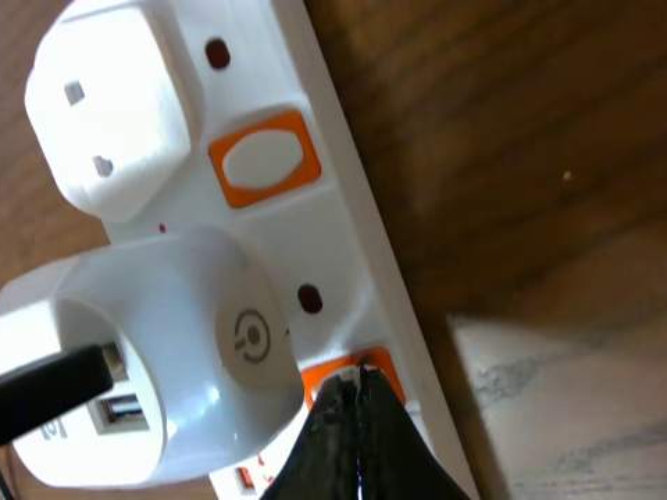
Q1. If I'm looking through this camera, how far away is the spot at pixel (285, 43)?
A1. 9.0cm

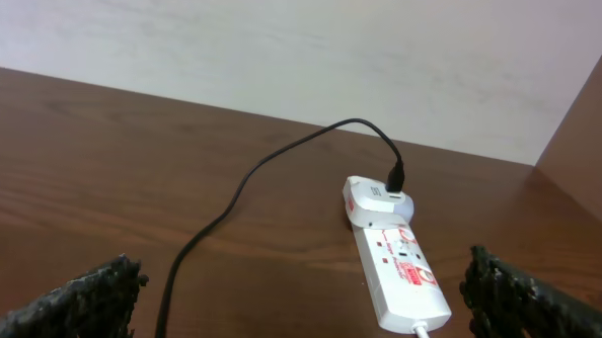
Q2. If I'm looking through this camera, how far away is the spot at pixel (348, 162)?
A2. 51.9cm

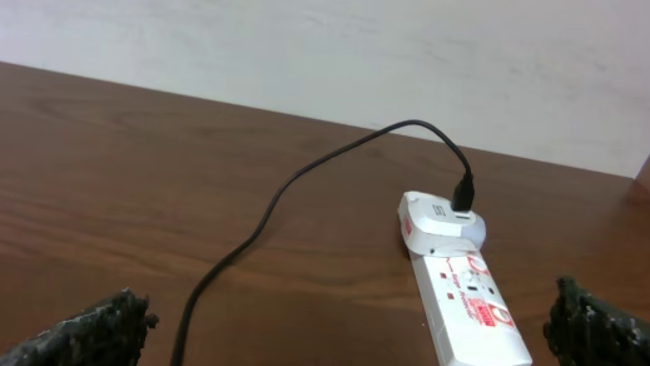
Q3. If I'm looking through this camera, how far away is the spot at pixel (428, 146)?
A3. 60.6cm

